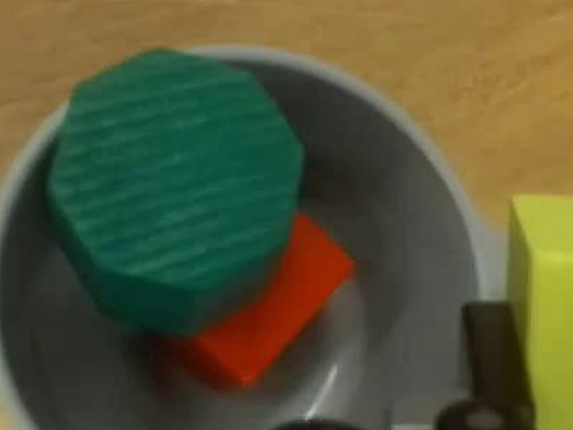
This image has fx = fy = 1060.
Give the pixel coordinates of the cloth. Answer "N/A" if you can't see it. N/A
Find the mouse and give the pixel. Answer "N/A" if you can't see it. N/A
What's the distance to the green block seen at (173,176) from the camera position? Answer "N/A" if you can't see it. 16.5cm, roughly.
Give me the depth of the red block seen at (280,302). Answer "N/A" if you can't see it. That's 20.1cm.
